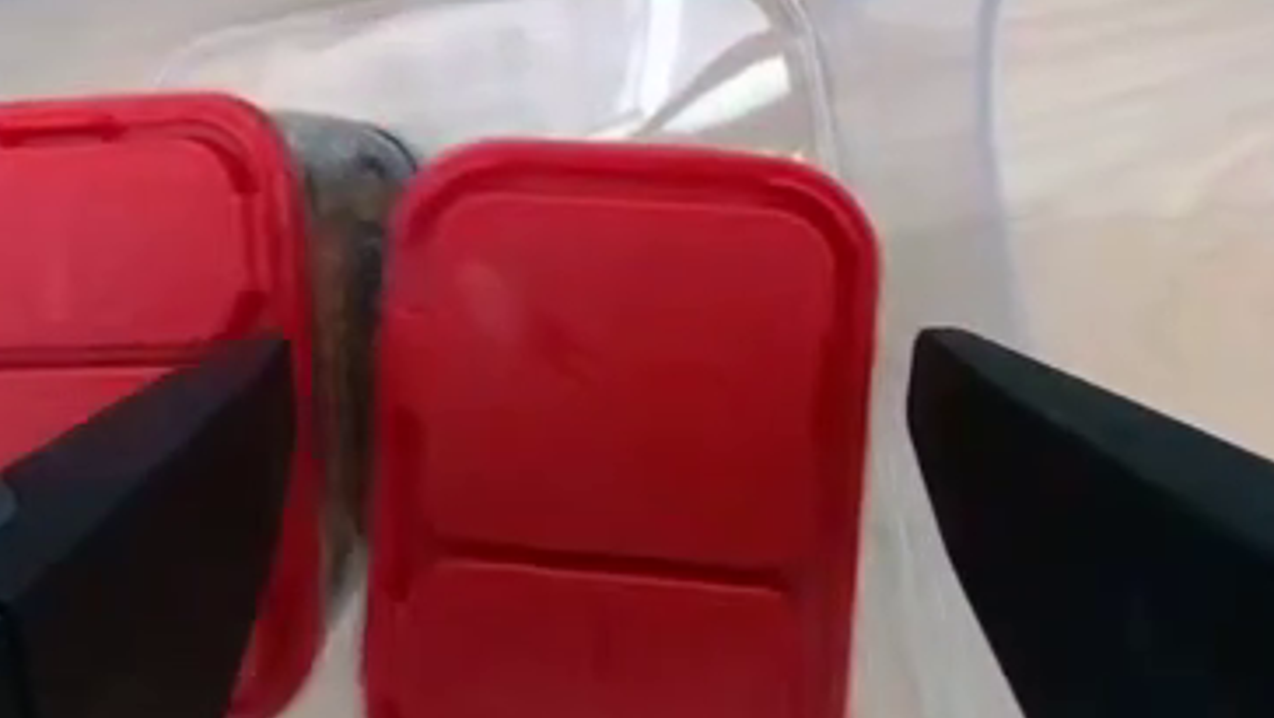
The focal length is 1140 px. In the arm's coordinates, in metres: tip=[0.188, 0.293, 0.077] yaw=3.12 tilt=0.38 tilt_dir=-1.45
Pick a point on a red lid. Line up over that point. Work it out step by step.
Red lid: pixel (631, 285)
Going straight down, the gripper lands at: (594, 394)
Gap right in the picture: about 0.003 m
Gap up in the picture: about 0.011 m
Picture right, in the arm's axes = (cos(yaw), sin(yaw)) = (cos(3.12), sin(3.12)) = (-1.000, 0.022)
Picture up, in the arm's axes = (-sin(yaw), cos(yaw)) = (-0.022, -1.000)
Move = gap right * picture right + gap up * picture up = 0.003 * (-1.000, 0.022) + 0.011 * (-0.022, -1.000) = (-0.003, -0.011) m
Target = tip + move = (0.188, 0.293) + (-0.003, -0.011) = (0.185, 0.282) m
Distance to move = sqrt((-0.003)^2 + (-0.011)^2) = 0.011 m
Lined up to begin with (within 0.02 m)? 0.011 < 0.02, so yes
